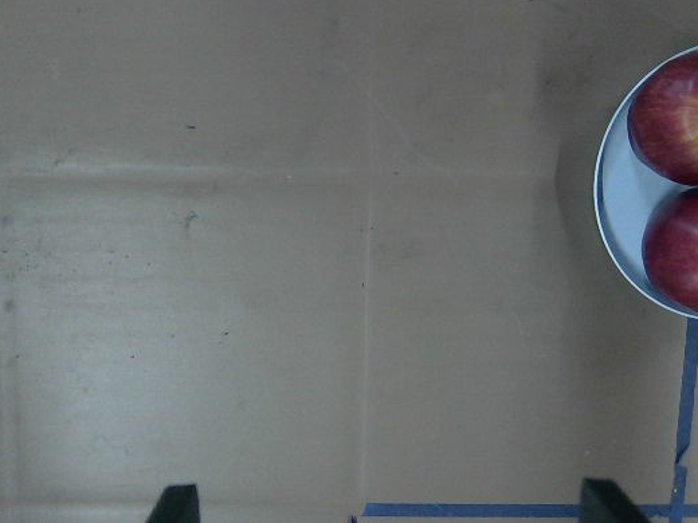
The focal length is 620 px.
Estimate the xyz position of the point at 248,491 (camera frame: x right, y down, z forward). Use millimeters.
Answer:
(-71, 164, 439)

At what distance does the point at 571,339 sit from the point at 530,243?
2.93 inches

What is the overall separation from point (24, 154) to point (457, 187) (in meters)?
0.289

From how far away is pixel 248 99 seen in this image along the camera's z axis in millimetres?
413

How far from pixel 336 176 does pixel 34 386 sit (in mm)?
254

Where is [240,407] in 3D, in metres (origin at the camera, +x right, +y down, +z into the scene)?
(-0.076, 0.102, 0.433)

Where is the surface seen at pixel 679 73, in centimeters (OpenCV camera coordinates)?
(19.0, -10.9, 36.3)

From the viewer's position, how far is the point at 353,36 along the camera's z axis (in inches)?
16.20

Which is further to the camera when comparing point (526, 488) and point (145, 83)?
point (526, 488)

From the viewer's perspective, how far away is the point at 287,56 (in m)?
0.411

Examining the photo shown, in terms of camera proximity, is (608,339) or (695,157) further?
(608,339)

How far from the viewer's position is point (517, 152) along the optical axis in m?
0.423

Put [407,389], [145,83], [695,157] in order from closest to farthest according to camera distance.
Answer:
1. [695,157]
2. [145,83]
3. [407,389]

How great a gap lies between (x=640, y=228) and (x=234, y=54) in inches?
11.61

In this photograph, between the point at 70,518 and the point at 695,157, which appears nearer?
the point at 695,157

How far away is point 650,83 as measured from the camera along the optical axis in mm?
376

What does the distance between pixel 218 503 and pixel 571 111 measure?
1.198ft

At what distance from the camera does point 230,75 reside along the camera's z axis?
1.348 feet

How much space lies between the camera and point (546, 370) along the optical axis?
1.440 ft

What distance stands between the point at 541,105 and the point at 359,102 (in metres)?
0.122

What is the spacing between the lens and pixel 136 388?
42.9cm

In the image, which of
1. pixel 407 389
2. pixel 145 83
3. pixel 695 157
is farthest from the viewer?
pixel 407 389

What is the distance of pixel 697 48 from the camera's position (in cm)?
40.9
